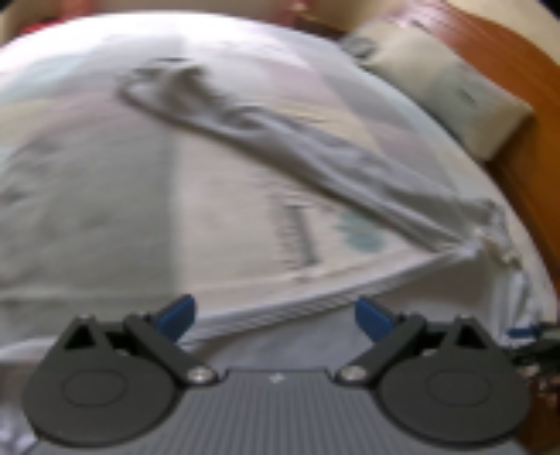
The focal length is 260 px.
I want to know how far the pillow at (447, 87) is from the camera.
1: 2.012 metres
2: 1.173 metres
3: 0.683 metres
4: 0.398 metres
3
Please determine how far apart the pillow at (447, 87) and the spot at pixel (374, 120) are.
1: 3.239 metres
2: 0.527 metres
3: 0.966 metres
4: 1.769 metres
2
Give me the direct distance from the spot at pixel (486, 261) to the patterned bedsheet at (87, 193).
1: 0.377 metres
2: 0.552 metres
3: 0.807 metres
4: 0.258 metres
2
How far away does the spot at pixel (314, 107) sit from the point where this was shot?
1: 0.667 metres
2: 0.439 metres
2
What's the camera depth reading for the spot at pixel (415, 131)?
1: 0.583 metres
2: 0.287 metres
1
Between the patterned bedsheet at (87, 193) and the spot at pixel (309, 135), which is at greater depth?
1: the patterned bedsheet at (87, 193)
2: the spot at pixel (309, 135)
2
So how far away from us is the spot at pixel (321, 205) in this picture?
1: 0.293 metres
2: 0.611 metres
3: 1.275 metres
1
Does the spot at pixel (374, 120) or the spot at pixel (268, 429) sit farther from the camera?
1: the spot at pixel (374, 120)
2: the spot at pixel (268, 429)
1
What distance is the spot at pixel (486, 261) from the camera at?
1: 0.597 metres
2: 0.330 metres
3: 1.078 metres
2
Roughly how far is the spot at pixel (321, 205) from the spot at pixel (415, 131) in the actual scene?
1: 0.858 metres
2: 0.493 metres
2
